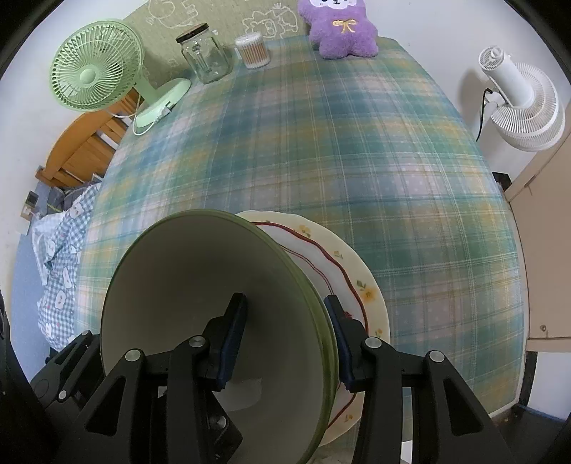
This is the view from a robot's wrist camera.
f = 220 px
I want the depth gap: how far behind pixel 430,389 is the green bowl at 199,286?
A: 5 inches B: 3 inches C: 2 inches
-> B
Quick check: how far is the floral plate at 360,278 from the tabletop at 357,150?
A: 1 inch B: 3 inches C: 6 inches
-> C
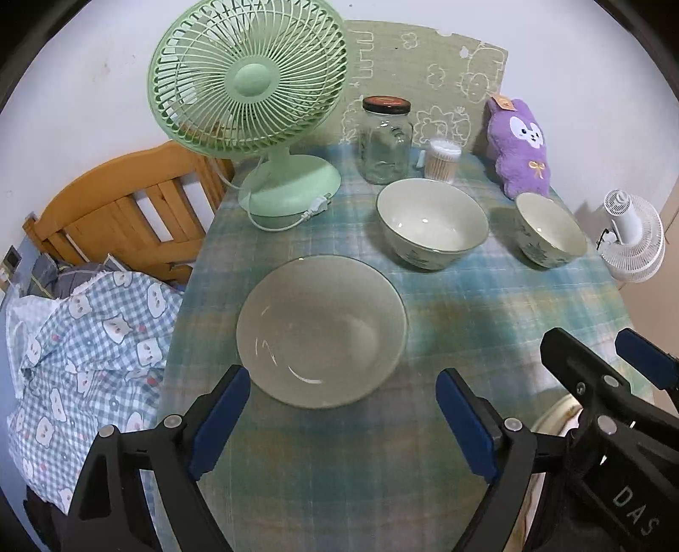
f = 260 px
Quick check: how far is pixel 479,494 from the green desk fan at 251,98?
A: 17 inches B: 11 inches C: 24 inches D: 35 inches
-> A
